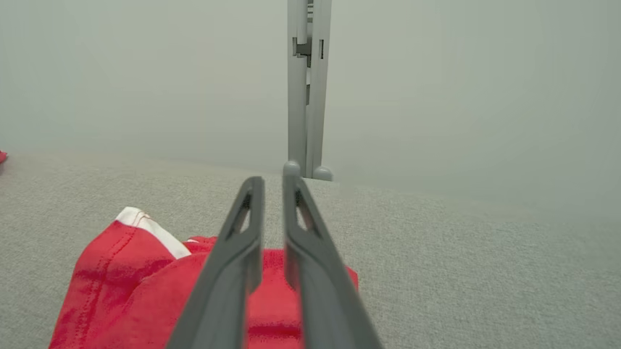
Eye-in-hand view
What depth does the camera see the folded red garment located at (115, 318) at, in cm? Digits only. 19.9
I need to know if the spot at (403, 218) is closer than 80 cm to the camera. yes
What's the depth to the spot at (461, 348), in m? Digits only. 0.253
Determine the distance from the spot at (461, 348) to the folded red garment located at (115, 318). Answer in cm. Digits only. 22.0
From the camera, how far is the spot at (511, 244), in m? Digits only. 0.362
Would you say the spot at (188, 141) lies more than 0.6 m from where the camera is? yes
